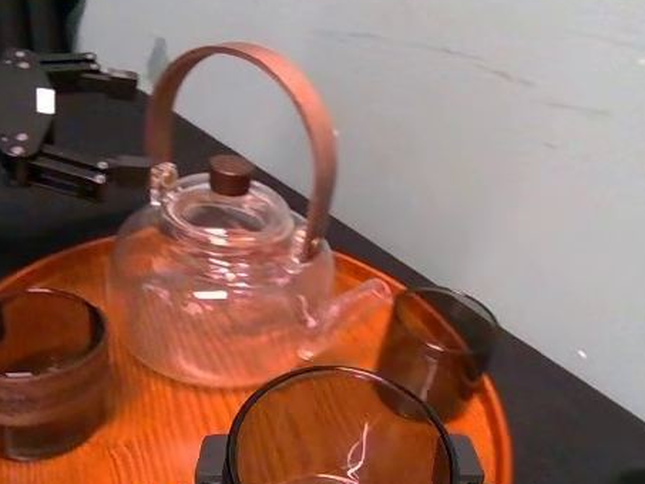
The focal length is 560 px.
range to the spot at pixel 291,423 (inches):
7.4
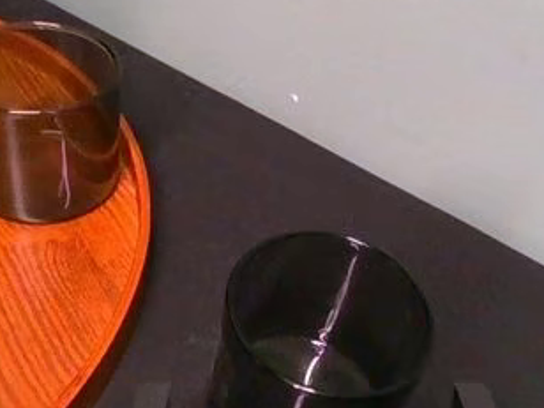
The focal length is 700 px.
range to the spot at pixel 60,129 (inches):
10.5
